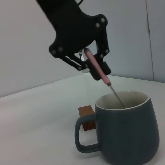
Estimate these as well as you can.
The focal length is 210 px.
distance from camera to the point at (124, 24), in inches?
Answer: 28.6 in
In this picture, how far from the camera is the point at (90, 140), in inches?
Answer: 15.1 in
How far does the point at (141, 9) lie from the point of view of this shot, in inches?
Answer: 25.4 in
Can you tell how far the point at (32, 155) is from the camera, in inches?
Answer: 14.6 in
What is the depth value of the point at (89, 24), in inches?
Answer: 11.9 in
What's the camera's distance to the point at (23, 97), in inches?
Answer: 30.5 in
